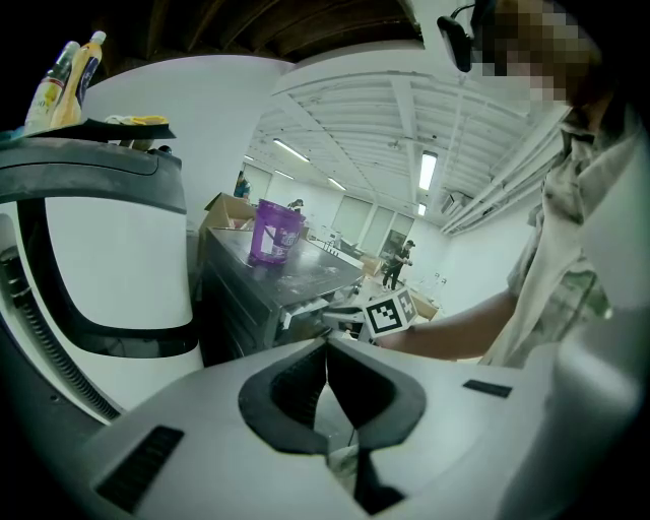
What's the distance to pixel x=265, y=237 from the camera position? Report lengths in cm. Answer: Pixel x=265, y=237 is at a depth of 45.3 centimetres.
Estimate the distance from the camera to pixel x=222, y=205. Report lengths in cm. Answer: The depth at pixel x=222, y=205 is 95.0 centimetres.
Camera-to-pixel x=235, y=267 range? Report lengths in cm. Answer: From the lens, pixel x=235, y=267 is about 40.5 centimetres away.
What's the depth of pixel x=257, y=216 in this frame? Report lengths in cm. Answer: In camera coordinates, pixel x=257, y=216 has a depth of 44.9 centimetres.
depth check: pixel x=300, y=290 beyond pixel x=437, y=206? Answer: no
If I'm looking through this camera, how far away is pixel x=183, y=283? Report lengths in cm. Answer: In this image, the depth of pixel x=183, y=283 is roughly 28.6 centimetres.
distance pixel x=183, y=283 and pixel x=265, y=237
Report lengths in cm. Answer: Pixel x=183, y=283 and pixel x=265, y=237 sit about 26.1 centimetres from each other.
